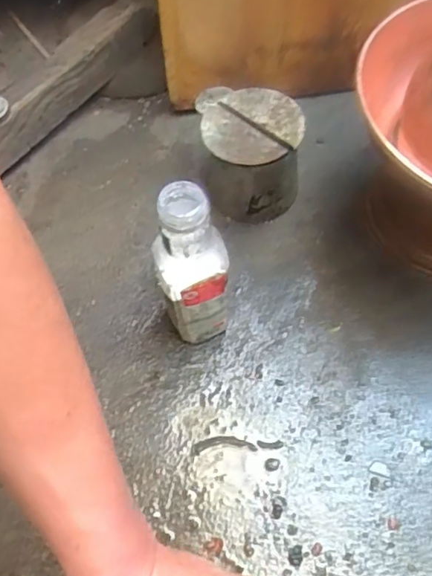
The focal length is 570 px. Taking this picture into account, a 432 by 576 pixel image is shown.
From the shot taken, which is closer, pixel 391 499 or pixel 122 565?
pixel 122 565

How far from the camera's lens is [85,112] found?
0.72 m

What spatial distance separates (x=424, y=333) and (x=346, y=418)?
123mm

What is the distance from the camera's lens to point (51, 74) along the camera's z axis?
673mm

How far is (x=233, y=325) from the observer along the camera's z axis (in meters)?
0.60

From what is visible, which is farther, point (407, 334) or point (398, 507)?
point (407, 334)

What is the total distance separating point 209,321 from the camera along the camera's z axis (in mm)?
550

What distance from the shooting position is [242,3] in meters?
0.75

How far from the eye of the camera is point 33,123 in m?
0.67

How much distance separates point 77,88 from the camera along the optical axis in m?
0.70

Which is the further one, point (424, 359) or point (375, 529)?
point (424, 359)

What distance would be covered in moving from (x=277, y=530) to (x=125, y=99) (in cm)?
54.7

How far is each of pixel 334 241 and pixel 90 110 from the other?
0.36 metres

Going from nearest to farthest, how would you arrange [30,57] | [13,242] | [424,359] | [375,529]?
[13,242] → [375,529] → [424,359] → [30,57]

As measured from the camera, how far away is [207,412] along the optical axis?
557 mm

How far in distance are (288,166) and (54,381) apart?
39.8 cm

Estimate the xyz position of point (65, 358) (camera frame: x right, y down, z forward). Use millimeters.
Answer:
(-70, 33, 263)

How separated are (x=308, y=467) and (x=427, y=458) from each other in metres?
0.11

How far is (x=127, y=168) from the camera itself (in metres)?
0.69

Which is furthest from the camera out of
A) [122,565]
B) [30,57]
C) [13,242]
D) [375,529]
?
[30,57]

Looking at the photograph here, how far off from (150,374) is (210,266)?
15.4cm

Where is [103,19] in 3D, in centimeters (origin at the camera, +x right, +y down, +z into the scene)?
(-13.9, -33.4, 68.5)

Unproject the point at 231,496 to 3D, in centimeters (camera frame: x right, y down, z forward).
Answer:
(1.4, 18.5, 52.0)
